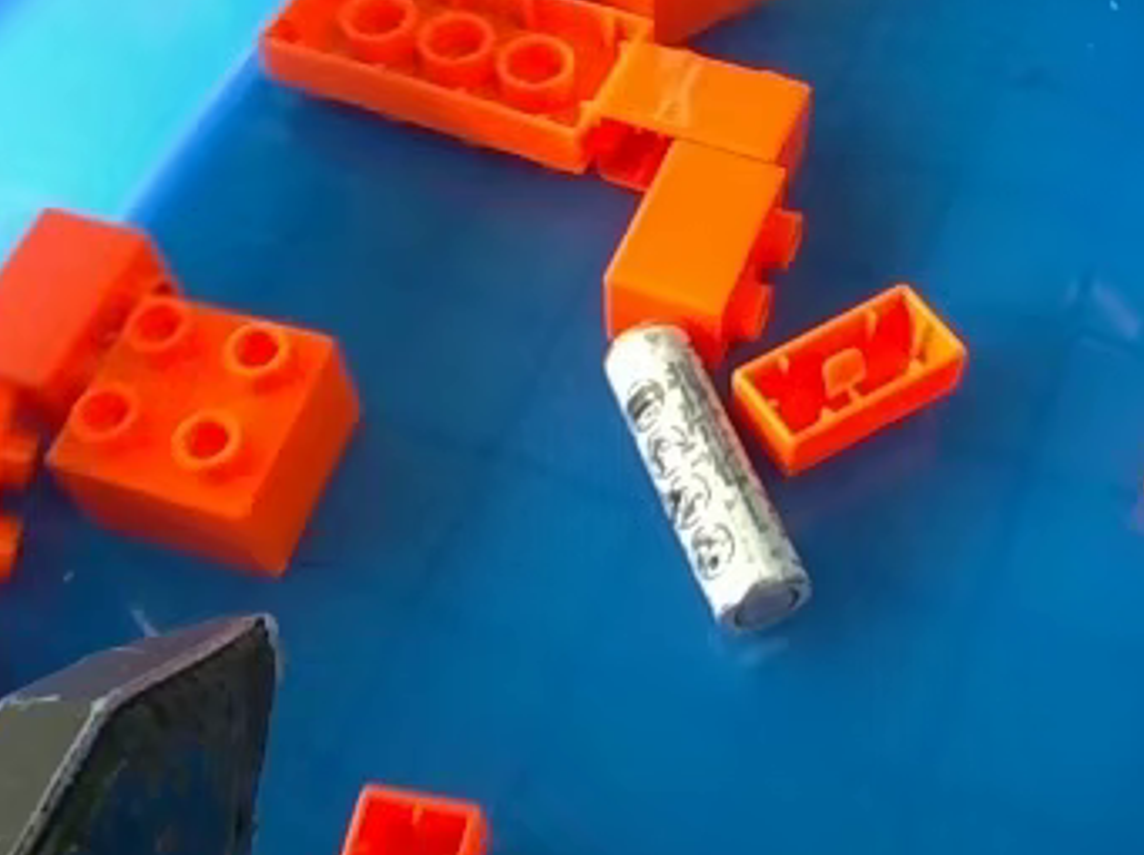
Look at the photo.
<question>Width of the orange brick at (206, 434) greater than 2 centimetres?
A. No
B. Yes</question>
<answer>B</answer>
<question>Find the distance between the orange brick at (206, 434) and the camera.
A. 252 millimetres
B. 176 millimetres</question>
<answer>B</answer>
